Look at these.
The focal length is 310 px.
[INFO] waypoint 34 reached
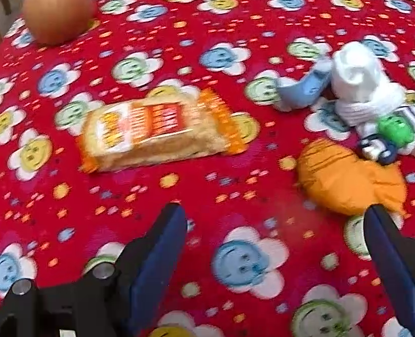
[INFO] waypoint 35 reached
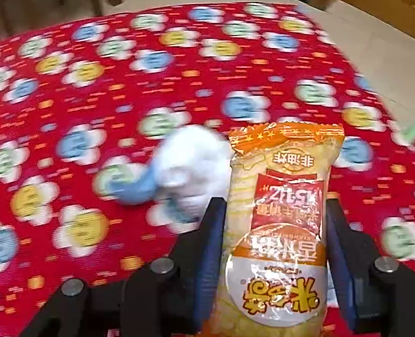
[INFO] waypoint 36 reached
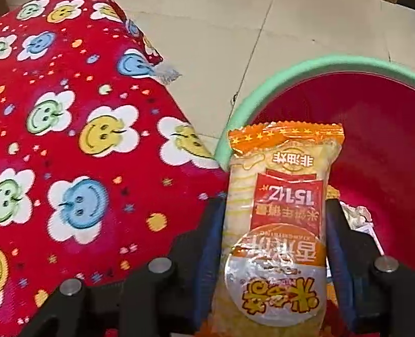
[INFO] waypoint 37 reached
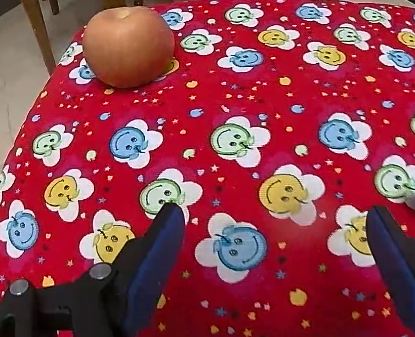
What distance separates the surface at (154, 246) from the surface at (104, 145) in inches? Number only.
5.6
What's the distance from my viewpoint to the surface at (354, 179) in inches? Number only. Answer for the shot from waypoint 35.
8.9
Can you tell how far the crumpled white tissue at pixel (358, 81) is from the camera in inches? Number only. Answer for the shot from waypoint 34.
6.4
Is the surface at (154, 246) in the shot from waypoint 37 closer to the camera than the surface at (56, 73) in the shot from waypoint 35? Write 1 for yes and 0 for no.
1
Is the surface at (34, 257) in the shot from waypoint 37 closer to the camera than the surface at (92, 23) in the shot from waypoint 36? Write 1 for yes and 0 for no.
1
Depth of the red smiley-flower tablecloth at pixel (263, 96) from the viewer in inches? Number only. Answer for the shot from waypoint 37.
8.8
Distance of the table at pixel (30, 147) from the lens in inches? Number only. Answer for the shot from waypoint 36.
6.8
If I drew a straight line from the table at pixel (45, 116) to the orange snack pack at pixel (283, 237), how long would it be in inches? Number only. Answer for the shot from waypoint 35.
9.6
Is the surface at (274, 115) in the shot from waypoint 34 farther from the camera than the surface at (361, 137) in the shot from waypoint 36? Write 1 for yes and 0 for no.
0
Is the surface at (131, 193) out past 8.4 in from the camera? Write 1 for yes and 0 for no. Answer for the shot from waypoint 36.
0
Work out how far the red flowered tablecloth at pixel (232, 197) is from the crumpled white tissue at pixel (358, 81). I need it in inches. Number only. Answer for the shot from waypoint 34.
4.0
